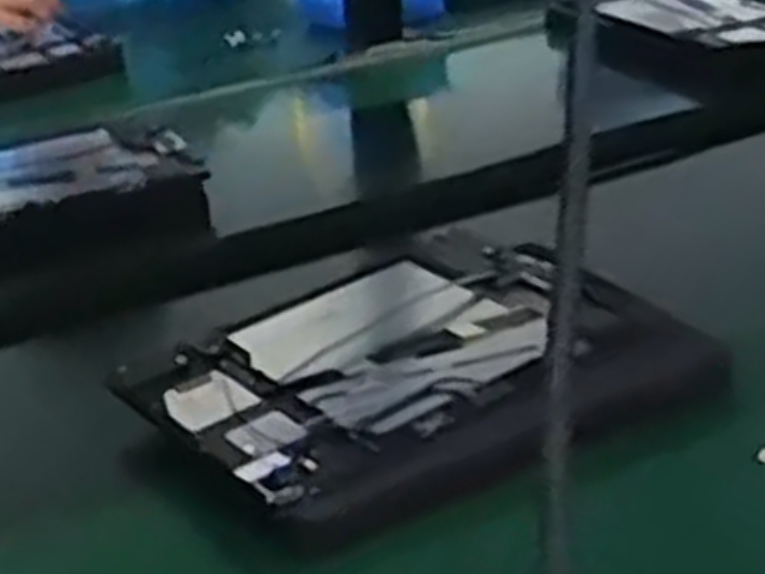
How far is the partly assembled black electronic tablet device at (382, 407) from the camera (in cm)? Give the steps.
Opposite edges: (109, 388), (728, 352)
Physical size ≈ 30.3 cm
Apparent size = √((728 − 109)² + (388 − 352)²) = 620 px
Focal length ≈ 1290 px
Depth = focal length × physical size / apparent size = 1290 × 30.3 / 620 = 63.0 cm
